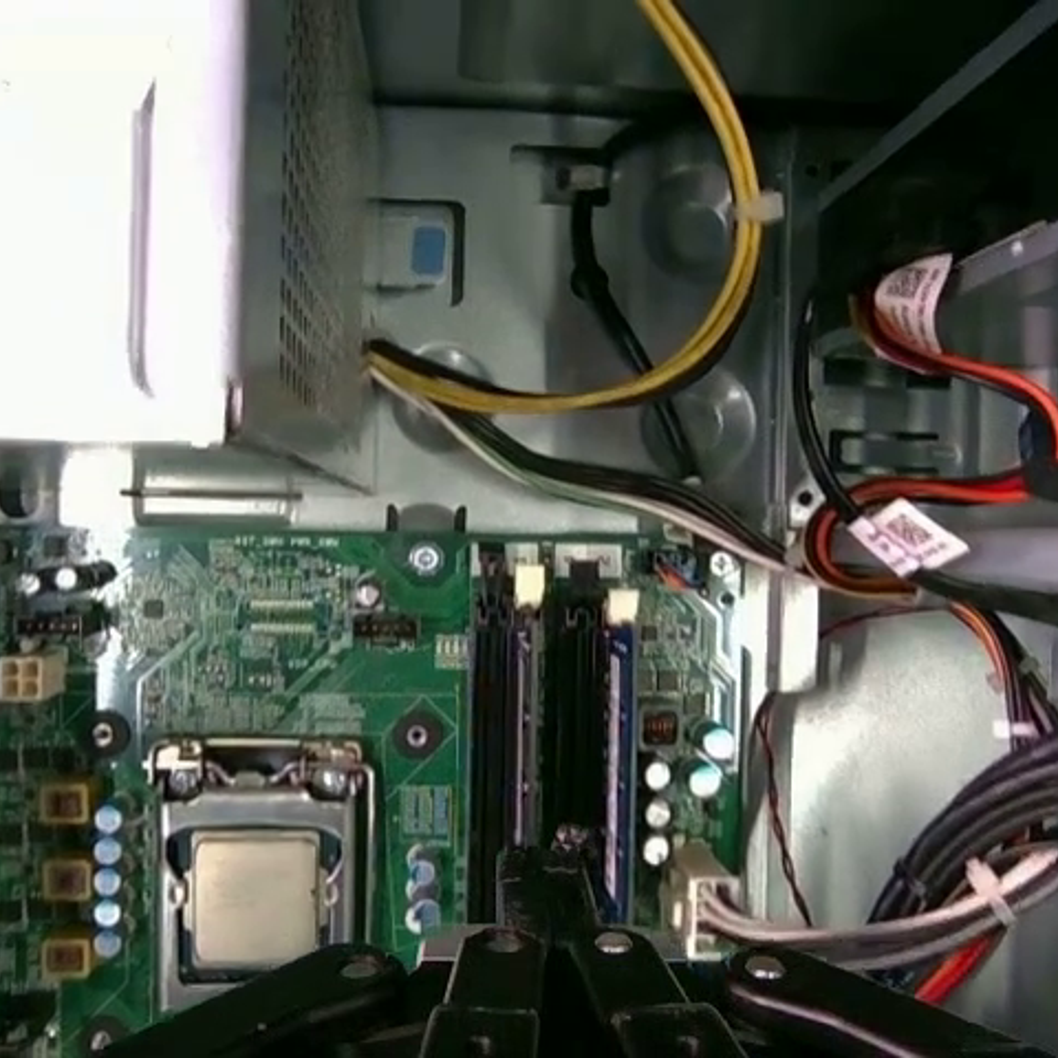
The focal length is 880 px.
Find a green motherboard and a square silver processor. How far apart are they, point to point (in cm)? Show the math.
Green motherboard: at (102, 772), depth ≈ 20.9 cm
Square silver processor: at (254, 880), depth ≈ 20.6 cm
Offset in the image plane ≈ 4.5 cm
Depth offset = 20.9 - 20.6 = 0.3 cm
Distance = √(offset in the image plane² + depth offset²) = √(4.5² + 0.3²) = 4.5 cm
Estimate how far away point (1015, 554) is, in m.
0.133
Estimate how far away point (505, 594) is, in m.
0.210
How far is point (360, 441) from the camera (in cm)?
17.9
